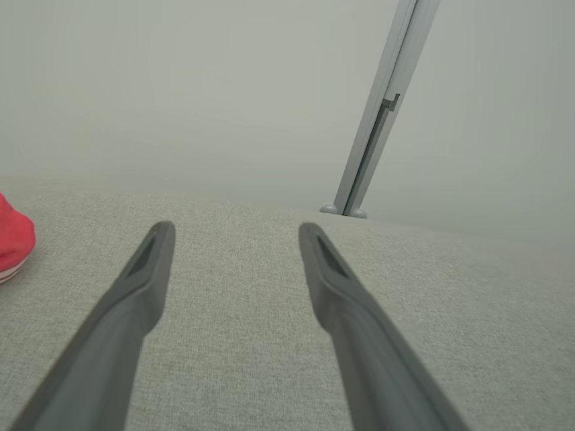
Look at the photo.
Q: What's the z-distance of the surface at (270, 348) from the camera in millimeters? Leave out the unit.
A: 238
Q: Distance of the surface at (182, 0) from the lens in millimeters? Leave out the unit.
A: 559
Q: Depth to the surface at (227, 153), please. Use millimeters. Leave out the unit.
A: 708
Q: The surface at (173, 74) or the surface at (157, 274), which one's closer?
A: surface at (157, 274)
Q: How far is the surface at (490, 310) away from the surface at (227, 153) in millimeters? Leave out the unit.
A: 543
